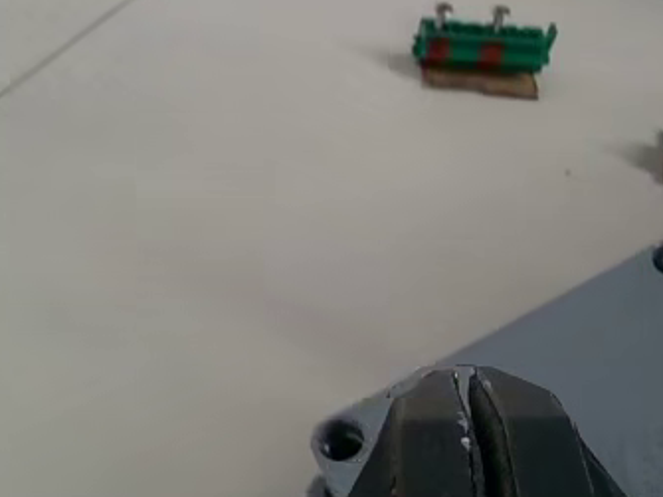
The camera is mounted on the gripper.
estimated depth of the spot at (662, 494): 106 millimeters
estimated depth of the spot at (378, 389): 184 millimeters
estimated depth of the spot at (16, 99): 234 millimeters
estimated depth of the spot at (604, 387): 118 millimeters
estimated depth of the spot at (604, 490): 66 millimeters
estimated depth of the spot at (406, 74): 264 millimeters
